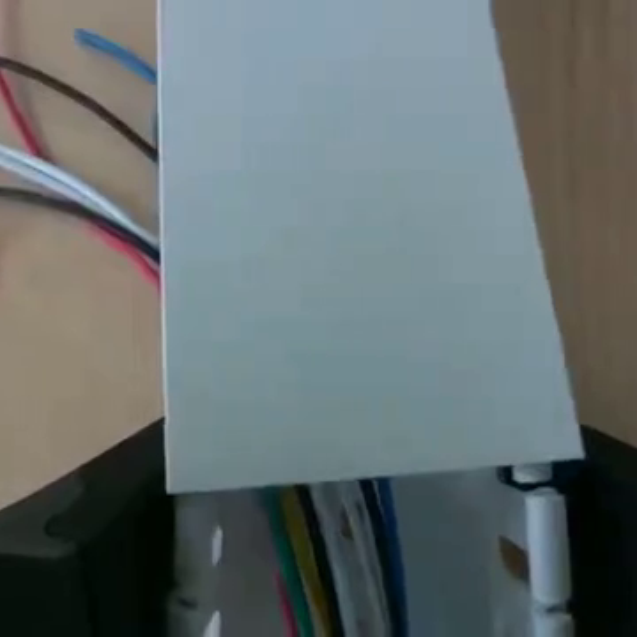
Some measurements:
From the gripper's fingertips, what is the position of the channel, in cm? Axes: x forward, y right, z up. -0.5, -0.6, -2.2
